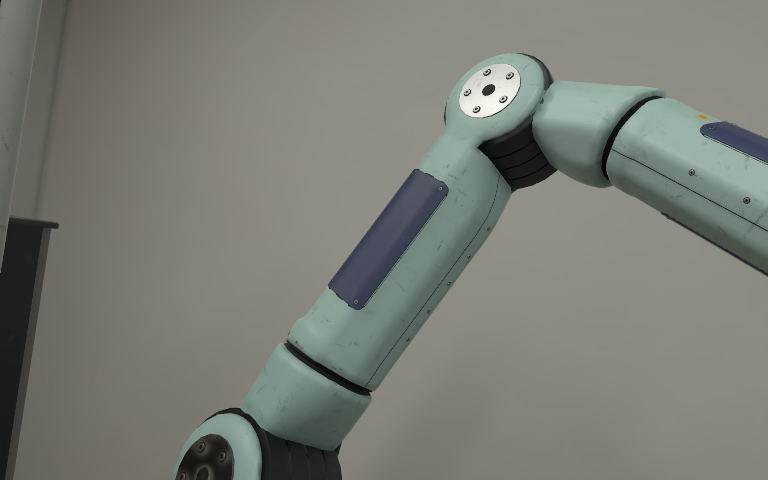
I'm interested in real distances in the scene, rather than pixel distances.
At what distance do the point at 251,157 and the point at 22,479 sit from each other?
131.3 cm

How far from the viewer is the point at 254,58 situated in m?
1.520

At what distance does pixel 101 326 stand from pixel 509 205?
1.274 meters

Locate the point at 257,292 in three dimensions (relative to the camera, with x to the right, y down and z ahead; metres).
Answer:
(-0.321, 0.133, 1.448)

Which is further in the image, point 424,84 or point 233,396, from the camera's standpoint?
point 233,396

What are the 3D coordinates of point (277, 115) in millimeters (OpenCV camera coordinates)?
(-274, -320, 1467)

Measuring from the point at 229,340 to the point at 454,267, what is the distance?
1.105m

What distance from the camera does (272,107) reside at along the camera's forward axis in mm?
1477

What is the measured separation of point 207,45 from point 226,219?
507mm

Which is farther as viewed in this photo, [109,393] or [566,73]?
[109,393]

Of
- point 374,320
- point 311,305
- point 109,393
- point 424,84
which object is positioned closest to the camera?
point 374,320

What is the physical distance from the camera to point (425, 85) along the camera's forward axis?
1.278 metres

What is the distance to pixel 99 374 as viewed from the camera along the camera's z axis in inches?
66.76

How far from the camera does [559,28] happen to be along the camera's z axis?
3.772 feet

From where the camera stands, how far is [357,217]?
133.0cm

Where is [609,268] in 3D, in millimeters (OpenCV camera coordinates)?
(422, 53, 1068)

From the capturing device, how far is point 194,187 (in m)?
1.581

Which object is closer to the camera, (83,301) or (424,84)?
(424,84)

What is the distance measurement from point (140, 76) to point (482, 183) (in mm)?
1549

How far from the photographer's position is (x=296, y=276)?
4.581 ft

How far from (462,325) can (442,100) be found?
49.2 centimetres

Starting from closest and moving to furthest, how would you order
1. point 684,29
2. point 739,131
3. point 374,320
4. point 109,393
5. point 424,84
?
point 739,131, point 374,320, point 684,29, point 424,84, point 109,393

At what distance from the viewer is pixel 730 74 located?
3.291 ft
